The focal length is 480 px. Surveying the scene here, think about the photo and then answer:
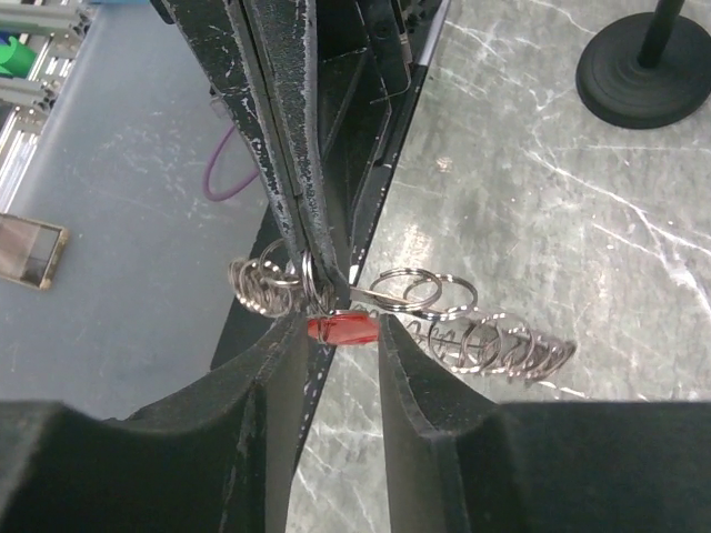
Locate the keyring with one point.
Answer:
[480, 339]

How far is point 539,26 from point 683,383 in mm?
350

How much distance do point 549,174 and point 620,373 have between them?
179 mm

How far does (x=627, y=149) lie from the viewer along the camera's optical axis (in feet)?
1.364

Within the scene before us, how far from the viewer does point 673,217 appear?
39.2 cm

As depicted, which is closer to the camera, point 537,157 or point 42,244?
point 537,157

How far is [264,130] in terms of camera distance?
0.130 meters

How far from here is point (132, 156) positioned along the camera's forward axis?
0.590 meters

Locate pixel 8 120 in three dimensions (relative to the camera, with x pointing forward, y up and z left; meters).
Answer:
(0.685, 0.209, 0.497)

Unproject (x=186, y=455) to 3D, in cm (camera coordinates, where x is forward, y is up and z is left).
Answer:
(4.9, -1.9, 1.7)

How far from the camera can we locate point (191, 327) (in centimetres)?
50.3

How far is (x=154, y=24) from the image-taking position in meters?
0.637

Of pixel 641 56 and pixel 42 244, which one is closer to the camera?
pixel 641 56

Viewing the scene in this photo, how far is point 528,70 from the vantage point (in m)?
0.462

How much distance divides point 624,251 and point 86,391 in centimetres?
55.4

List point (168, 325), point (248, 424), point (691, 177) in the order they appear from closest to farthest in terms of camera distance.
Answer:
point (248, 424) → point (691, 177) → point (168, 325)

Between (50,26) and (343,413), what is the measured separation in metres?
0.674

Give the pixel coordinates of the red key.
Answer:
(350, 327)

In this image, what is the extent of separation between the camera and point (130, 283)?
54.2 cm
